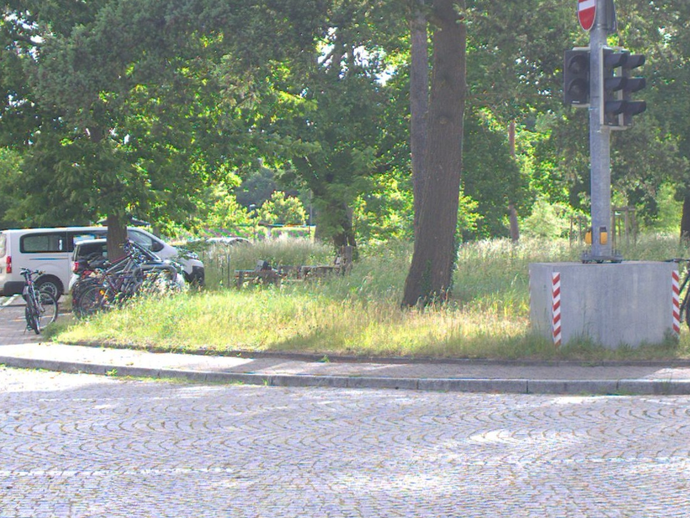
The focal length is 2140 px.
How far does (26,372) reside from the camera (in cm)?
2497

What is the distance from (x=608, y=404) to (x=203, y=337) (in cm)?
937

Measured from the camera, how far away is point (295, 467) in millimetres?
13962

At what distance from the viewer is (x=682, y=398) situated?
66.5ft

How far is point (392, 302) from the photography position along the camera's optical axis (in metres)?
31.5

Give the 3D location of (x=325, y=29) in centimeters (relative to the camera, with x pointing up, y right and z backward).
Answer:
(292, -25, -2735)

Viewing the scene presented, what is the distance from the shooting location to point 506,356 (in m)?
23.7

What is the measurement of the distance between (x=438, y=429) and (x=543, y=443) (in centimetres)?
120

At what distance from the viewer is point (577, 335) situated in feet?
77.2

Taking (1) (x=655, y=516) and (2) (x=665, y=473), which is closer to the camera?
(1) (x=655, y=516)

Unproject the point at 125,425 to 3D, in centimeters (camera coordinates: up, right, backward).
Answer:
(-130, -173, -1690)

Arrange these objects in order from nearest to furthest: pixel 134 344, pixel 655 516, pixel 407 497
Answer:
pixel 655 516, pixel 407 497, pixel 134 344

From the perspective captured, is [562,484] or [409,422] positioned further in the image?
[409,422]

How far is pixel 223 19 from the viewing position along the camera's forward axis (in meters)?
26.3

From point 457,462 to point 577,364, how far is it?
926 centimetres

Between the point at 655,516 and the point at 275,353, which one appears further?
the point at 275,353

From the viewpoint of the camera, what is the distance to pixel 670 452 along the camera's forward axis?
14688mm

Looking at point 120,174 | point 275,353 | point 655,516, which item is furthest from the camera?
point 120,174

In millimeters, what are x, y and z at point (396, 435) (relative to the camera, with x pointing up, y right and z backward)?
(-1301, 382, -15869)

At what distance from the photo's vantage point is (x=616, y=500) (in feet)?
40.1

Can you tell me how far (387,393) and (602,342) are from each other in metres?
3.68

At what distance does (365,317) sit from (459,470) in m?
15.4

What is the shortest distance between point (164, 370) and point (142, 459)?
32.3 feet
